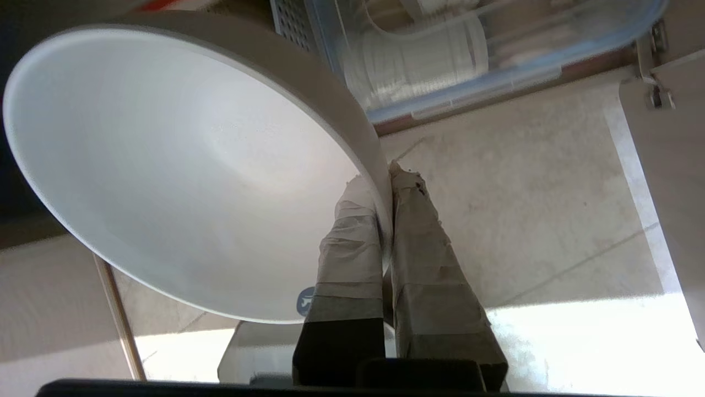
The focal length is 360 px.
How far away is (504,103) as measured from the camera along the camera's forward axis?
0.508m

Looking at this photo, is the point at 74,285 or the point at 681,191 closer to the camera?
the point at 681,191

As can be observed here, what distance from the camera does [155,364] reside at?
1053 millimetres

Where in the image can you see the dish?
(182,165)

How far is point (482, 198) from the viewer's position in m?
0.644

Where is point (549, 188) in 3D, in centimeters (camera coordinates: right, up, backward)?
(33.4, 1.9, -60.1)

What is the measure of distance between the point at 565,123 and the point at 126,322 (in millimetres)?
1240

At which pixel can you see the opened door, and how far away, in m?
(672,192), 0.431 m

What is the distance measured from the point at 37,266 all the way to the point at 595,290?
126.1cm

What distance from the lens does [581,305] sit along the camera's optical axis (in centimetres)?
61.2

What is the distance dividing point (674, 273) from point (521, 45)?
1.620 feet

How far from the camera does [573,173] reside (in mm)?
584

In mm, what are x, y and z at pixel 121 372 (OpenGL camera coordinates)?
(-679, -502, -1025)

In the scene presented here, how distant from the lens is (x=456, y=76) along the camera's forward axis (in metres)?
0.351

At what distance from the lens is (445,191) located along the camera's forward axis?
26.25 inches

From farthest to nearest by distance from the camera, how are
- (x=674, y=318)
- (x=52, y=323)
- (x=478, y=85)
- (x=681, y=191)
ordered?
(x=52, y=323)
(x=674, y=318)
(x=681, y=191)
(x=478, y=85)

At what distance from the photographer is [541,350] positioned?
650mm

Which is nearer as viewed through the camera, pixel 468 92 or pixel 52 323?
pixel 468 92

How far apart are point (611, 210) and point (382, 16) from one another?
484 mm
